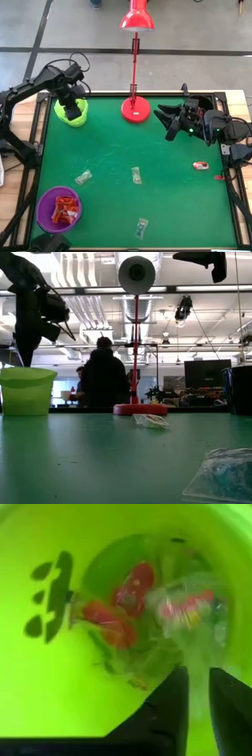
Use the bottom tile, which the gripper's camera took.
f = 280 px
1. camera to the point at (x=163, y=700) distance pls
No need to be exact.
3 inches
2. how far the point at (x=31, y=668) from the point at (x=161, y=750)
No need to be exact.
6 inches
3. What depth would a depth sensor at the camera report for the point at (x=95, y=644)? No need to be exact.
8 inches
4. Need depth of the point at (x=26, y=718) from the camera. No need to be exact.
6 inches
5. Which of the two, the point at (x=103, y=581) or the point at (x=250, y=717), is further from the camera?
the point at (x=103, y=581)
